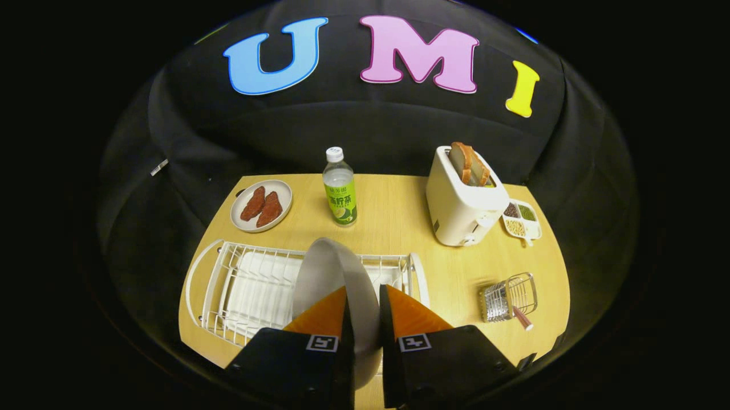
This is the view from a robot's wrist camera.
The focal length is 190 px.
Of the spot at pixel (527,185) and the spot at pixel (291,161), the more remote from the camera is the spot at pixel (527,185).
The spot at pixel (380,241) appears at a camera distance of 40.9 cm.
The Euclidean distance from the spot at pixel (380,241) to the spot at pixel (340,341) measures 34.4 cm.
